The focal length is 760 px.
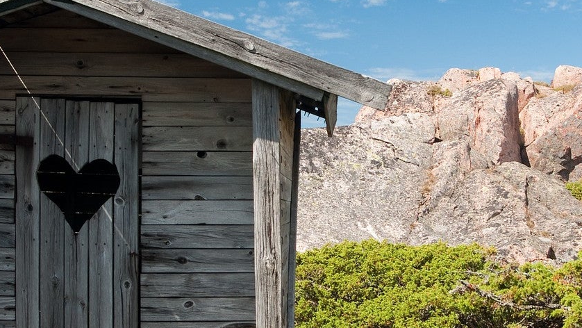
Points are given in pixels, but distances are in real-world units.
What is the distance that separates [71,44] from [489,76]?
105 feet

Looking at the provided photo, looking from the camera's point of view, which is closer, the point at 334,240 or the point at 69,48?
the point at 69,48

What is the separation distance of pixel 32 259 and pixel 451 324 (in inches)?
190

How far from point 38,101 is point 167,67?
0.86 meters

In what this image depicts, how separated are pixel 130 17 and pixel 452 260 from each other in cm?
640

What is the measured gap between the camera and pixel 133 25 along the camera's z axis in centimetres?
422

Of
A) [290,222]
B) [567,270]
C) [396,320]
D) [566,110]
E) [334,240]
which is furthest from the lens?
[566,110]

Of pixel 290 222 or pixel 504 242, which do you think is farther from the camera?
pixel 504 242

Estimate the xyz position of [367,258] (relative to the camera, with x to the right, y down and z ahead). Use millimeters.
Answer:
(1041, 1269, 10059)

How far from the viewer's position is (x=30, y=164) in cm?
500

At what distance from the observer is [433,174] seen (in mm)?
13488

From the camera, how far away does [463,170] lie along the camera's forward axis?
13.3 metres

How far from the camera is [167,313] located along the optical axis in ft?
15.8

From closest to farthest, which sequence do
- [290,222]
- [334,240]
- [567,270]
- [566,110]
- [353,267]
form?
1. [290,222]
2. [567,270]
3. [353,267]
4. [334,240]
5. [566,110]

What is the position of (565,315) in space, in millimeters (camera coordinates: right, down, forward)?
(2583, 1418, 6835)

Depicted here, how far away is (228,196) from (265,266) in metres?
0.88

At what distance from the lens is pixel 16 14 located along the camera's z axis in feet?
16.0

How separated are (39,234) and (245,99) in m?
1.56

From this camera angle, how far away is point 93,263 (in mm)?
4855

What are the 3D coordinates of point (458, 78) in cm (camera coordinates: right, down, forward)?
(775, -391, 3465)

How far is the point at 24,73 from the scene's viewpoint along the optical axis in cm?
504

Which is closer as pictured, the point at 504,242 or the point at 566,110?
the point at 504,242

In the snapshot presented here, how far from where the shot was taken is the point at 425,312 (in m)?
8.48
